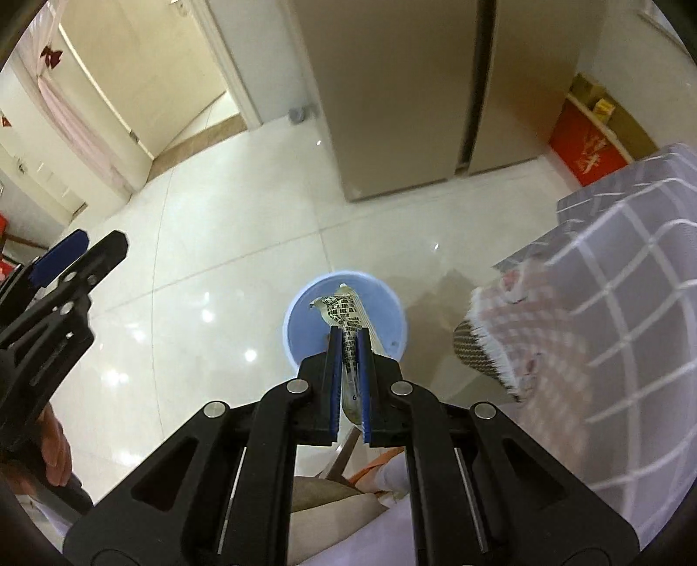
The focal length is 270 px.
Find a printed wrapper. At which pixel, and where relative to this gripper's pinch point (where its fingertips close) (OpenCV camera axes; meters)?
(344, 316), offset (-0.004, -0.012, 0.006)

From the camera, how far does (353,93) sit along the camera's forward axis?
53.7 cm

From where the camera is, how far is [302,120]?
120.7cm

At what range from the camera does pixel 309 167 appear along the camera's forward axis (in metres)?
1.049

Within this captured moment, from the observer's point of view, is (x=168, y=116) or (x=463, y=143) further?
(x=168, y=116)

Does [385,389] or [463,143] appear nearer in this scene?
[385,389]

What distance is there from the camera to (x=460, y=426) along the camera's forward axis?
0.217ft

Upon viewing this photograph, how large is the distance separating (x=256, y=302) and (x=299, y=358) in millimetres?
387

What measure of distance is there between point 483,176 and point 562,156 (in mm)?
498

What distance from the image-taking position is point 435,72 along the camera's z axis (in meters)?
0.508

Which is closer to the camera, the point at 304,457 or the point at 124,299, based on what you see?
the point at 304,457

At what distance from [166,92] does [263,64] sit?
0.888 m

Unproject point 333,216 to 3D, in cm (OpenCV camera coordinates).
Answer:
(-6.1, -18.4, 93.4)

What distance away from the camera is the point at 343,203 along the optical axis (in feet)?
3.115

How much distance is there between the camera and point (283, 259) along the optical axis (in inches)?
35.22

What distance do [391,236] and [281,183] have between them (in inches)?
20.20

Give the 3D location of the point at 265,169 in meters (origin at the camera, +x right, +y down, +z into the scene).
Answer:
(-0.376, -0.440, 1.095)

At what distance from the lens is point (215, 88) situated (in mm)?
1499
